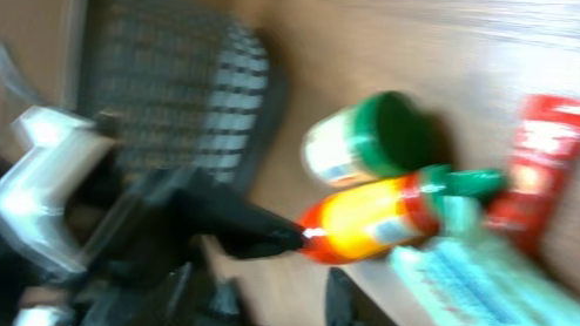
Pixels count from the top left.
Query: Estimate the distance between the camera and the spot at pixel (155,1). [metres]
Result: The depth is 0.472m.
Query: From the camera, how far is the spot at pixel (126,103) (metres)?
Result: 0.436m or so.
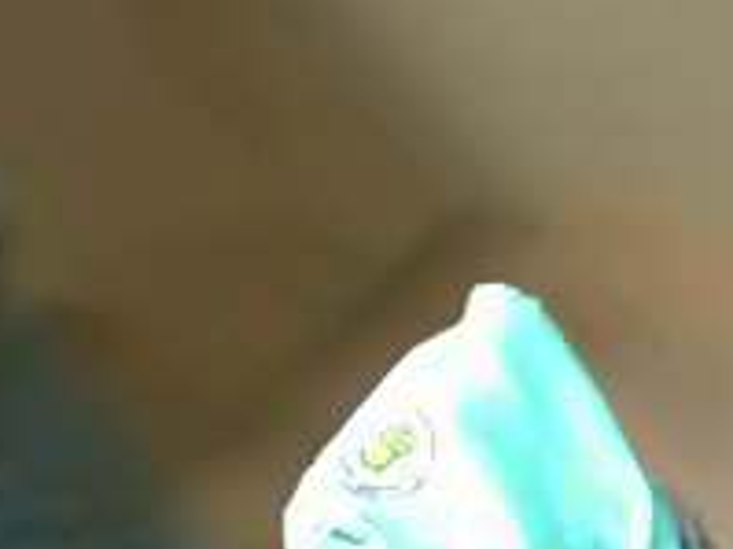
Query: Estimate the distance between the camera and the spot at pixel (543,197). [metres]
Result: The depth is 0.894m.
Query: From the camera, how far is the spot at pixel (720,292) (metres)?
Result: 0.646m or so.
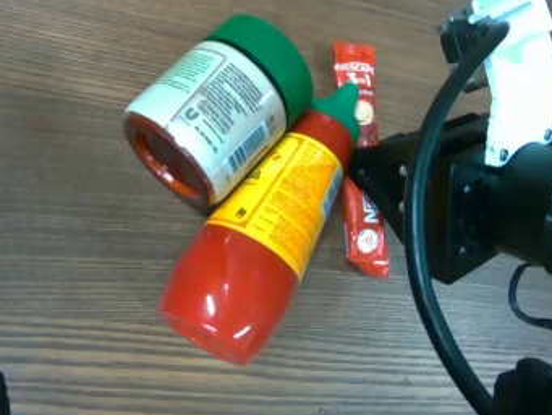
Query: Estimate the distance between the camera and the spot at pixel (131,44). [metres]
Result: The depth is 0.302m.
Query: From the camera, how far is the spot at pixel (491,376) (metres)?
Result: 0.363m or so.
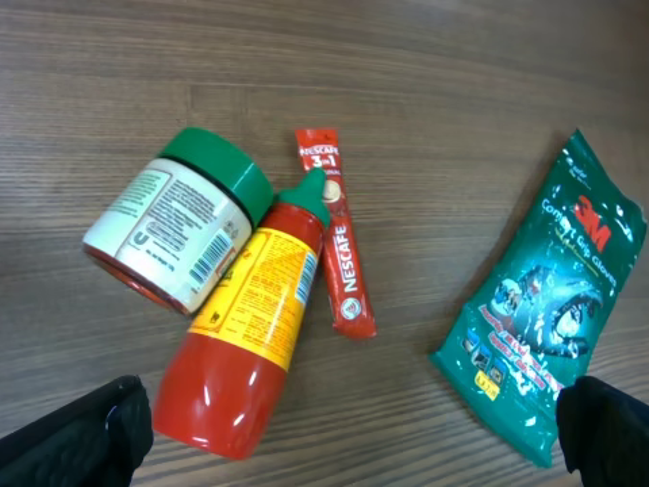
Query: Estimate the distance between the camera and the spot at pixel (131,268). [metres]
Result: The depth is 0.208m.
Query: From the camera, how far is the spot at pixel (388,69) (metres)?
Result: 0.367m or so.
